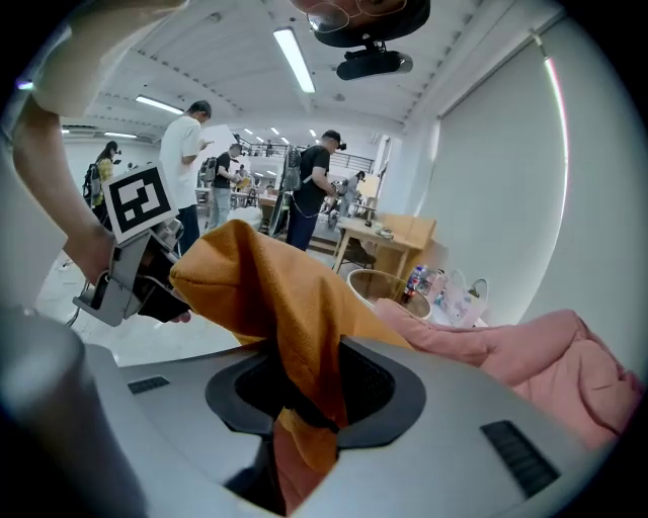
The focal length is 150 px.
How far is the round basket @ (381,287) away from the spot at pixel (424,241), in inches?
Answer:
approximately 24.4 in
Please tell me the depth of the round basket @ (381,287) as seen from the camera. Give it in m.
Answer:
approximately 1.485 m
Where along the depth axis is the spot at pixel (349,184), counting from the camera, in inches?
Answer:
approximately 120.8 in
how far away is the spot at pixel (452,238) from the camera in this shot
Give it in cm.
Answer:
approximately 114.6 cm
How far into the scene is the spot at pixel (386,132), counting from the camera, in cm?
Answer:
approximately 239.6 cm
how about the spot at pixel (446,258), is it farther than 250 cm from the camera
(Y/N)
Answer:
N
